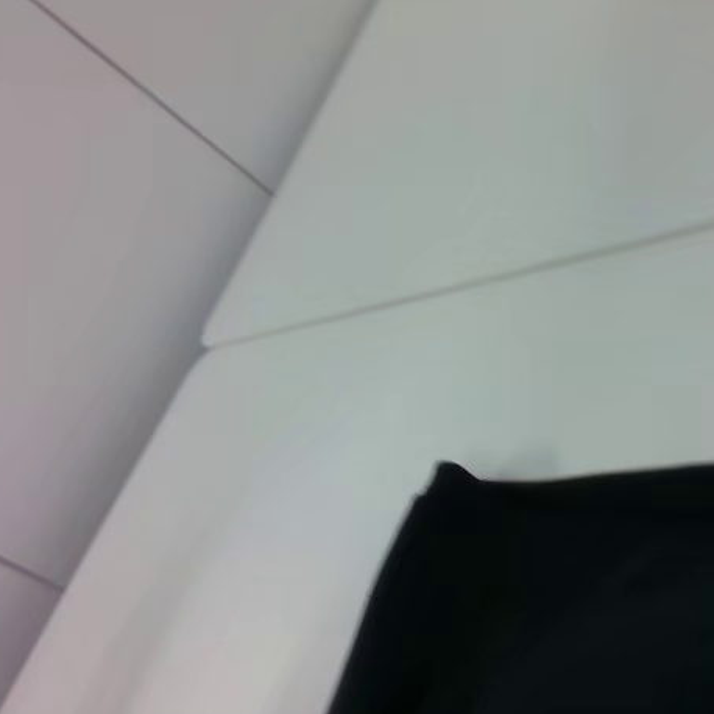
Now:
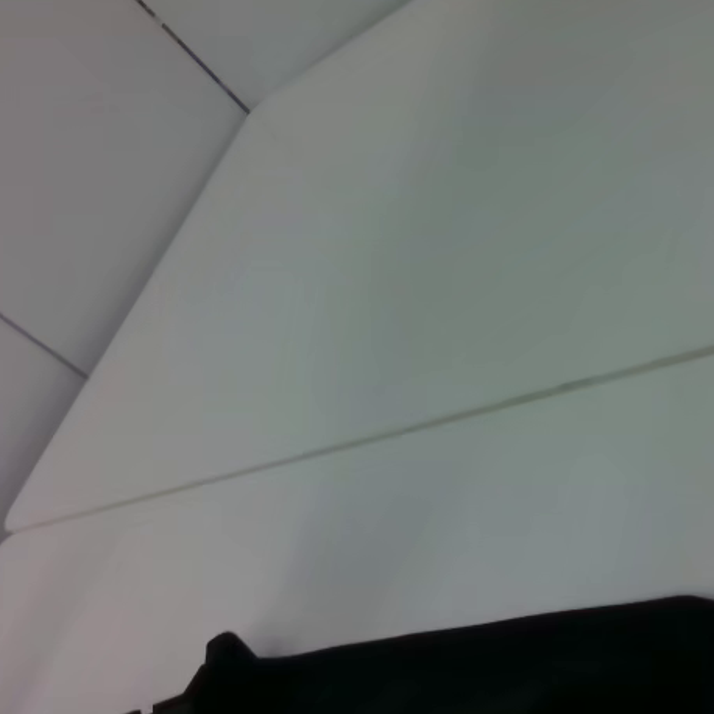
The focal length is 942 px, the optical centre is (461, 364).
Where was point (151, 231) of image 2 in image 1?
[334, 40]
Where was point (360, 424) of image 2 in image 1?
[601, 234]
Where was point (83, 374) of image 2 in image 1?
[269, 191]
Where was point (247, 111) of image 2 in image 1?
out of view
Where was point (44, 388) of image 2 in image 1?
[234, 205]
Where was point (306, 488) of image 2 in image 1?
[538, 303]
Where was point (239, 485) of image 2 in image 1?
[456, 301]
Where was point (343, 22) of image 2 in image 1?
out of view
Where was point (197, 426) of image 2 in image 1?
[401, 240]
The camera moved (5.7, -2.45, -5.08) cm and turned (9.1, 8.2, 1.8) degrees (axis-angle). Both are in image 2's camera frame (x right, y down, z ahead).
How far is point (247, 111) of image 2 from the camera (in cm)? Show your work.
In image 1: out of view, so can't triangulate
Depth ~ 112.6 cm
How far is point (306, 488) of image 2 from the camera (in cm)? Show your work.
In image 1: (538, 303)
Lens distortion: small
With the camera's turn undone = (538, 303) rotated by (-9.1, -8.2, -1.8) degrees = (403, 453)
Parallax in x = 403 - 306 = 97 px
Pixels from centre = 403 - 461 = -58 px
Depth = (focal length * move right - pixels from centre * move ahead) / parallax = (942 * 5.7 - (-58) * (-5.08)) / 97 = (5369.4 - 294.64) / 97 = 5074.76 / 97 = 52.3 cm
